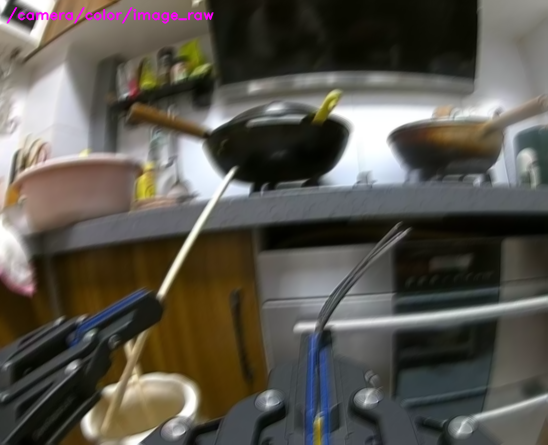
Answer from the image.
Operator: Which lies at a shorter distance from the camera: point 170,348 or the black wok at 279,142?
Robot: That's point 170,348.
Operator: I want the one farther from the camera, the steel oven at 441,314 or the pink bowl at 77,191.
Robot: I'd go with the pink bowl.
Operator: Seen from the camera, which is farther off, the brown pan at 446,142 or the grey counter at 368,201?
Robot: The brown pan, by depth.
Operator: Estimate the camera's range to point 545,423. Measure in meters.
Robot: The camera is 0.348 m from point 545,423.
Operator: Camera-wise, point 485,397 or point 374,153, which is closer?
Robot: I'd say point 485,397.
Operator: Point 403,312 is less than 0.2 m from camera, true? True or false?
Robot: False
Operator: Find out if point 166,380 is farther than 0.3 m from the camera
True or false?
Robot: False
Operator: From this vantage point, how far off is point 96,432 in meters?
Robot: Estimated at 0.122 m.
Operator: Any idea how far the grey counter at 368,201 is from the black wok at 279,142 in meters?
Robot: Best guess: 0.282 m.
